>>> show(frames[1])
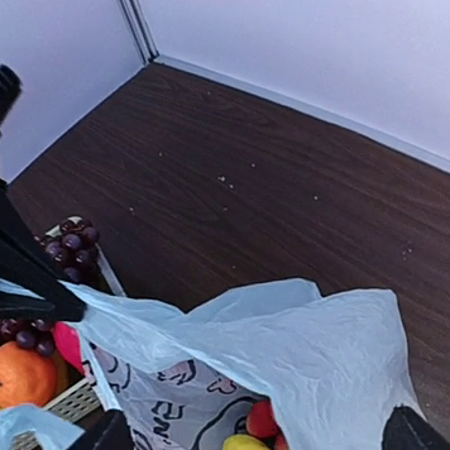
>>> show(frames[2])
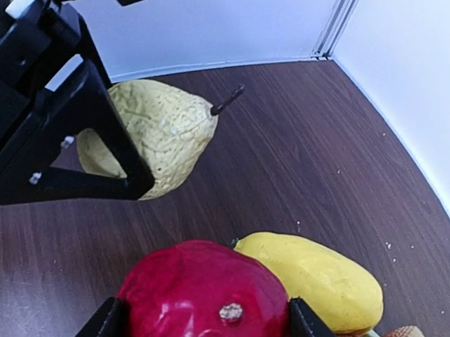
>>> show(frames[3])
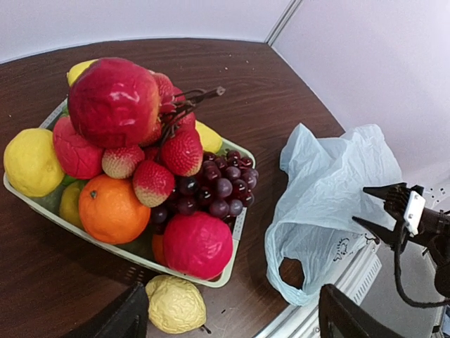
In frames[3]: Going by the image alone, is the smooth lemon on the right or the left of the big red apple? left
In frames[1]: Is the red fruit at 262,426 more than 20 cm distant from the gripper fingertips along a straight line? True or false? true
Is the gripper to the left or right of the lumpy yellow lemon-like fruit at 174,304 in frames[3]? right
